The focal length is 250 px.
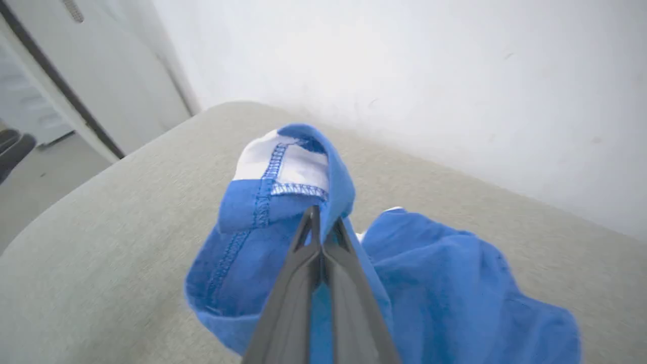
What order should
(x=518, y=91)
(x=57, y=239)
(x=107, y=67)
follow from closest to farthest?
(x=57, y=239) < (x=518, y=91) < (x=107, y=67)

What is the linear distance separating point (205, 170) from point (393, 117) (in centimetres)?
37.2

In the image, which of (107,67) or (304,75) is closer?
(304,75)

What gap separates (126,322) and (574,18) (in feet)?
1.88

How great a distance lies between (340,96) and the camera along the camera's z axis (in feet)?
1.87

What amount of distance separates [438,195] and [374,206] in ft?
0.27

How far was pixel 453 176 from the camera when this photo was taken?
0.33 metres

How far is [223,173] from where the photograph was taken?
333mm

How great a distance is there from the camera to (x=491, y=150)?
0.43 m

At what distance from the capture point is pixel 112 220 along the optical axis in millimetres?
300

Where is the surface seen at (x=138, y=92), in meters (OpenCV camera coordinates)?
(-0.617, -0.296, 0.822)

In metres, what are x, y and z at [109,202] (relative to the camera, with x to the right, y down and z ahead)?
(-0.281, 0.029, 0.323)

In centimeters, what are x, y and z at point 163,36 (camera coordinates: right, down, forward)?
(-54.6, -49.9, 84.0)

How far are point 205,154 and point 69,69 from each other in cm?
63.8

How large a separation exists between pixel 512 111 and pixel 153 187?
20.84 inches

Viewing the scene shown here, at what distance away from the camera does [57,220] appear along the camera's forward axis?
31.9 cm

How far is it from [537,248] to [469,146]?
250 millimetres

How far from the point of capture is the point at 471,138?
0.44m

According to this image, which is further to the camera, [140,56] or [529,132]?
[140,56]

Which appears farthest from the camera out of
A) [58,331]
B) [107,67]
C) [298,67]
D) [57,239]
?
[107,67]

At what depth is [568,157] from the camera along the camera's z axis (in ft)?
1.19

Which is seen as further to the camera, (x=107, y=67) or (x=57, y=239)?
(x=107, y=67)

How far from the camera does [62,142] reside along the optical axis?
1193 millimetres
